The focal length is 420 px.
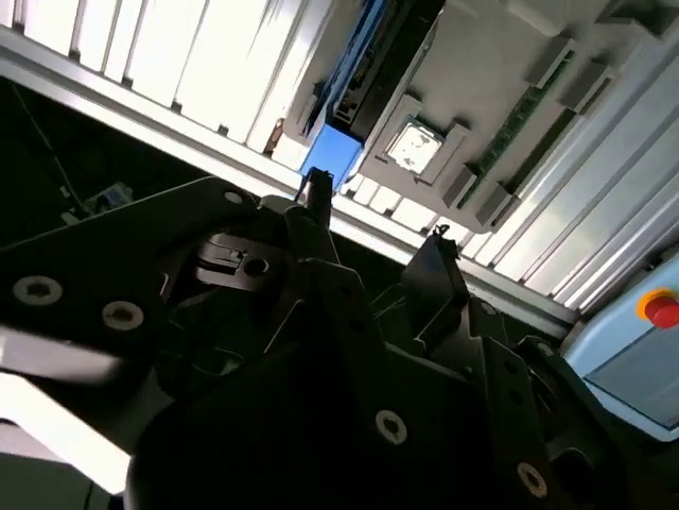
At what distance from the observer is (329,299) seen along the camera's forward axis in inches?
3.35

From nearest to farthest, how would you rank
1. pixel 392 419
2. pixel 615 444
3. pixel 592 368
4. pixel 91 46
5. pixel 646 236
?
pixel 392 419
pixel 615 444
pixel 91 46
pixel 646 236
pixel 592 368

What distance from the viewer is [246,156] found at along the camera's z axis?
35.5 centimetres

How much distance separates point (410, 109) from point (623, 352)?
1.108ft

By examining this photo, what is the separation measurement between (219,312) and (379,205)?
102.9 cm

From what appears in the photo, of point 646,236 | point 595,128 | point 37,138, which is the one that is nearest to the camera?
point 595,128

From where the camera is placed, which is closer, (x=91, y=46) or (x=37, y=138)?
(x=91, y=46)

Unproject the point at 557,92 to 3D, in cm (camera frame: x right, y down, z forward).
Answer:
(16.9, -12.3, 31.9)

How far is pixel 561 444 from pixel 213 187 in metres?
0.102

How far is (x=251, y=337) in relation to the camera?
0.318 ft

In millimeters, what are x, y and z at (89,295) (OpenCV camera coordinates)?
(-39, 7, 66)

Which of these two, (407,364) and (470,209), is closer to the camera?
(407,364)

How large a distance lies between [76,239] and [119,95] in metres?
0.309

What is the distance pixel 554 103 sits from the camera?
0.324 m

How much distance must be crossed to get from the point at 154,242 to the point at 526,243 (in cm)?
38.6

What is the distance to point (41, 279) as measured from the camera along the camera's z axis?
6.4 cm

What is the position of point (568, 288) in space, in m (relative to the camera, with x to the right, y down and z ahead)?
(0.236, 0.036, 0.427)

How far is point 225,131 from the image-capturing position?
34.7cm

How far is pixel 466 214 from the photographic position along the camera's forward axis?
374 millimetres

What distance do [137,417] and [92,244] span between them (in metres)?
0.032

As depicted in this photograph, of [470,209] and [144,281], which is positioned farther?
[470,209]

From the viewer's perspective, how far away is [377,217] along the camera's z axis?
1.266 ft

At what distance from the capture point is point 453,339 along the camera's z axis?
11.2cm
